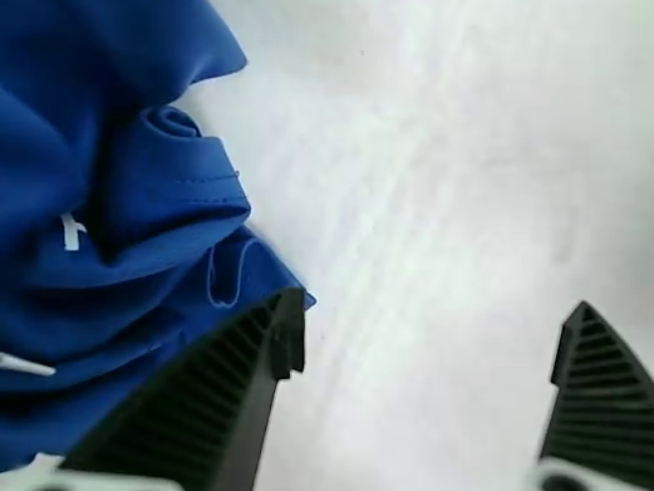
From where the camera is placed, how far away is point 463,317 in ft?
0.668

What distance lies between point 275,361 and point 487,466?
15.6 centimetres

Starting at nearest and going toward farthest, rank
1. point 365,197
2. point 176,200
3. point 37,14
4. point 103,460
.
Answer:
point 103,460 < point 37,14 < point 176,200 < point 365,197

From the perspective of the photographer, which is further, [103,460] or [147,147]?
[147,147]

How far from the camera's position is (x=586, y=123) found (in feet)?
0.561

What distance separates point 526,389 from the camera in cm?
22.0

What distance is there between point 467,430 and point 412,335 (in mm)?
53

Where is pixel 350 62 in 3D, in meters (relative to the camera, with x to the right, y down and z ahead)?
(0.007, -0.053, 0.161)

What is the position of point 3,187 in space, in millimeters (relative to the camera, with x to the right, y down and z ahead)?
(-74, -13, 129)

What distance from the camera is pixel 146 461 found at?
0.084m

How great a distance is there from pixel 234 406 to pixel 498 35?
124 millimetres

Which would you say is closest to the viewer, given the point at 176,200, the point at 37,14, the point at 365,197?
the point at 37,14

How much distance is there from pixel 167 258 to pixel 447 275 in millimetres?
96

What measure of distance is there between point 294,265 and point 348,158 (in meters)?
0.042

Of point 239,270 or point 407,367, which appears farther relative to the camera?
point 407,367

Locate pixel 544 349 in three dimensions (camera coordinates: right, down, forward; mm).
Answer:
(80, 38, 212)

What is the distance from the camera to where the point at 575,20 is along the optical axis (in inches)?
6.19

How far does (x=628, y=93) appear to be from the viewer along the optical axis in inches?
6.58

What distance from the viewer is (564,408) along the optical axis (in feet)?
0.309

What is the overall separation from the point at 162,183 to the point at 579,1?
0.124 meters

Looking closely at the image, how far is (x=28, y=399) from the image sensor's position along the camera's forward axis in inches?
6.09

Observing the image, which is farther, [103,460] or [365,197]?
[365,197]

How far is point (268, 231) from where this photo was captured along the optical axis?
18.6cm
